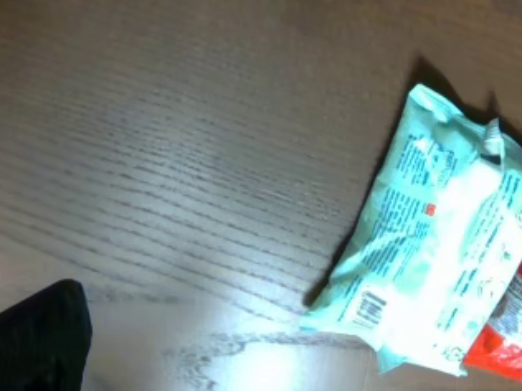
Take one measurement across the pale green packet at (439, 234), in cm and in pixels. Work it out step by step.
Physical span ≈ 13.5 cm
Edges: (378, 363), (495, 121)
Apparent span = √((495 - 378)² + (363 - 121)²) = 269 px
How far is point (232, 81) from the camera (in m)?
0.250
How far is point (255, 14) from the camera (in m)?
0.245
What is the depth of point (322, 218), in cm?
26.5
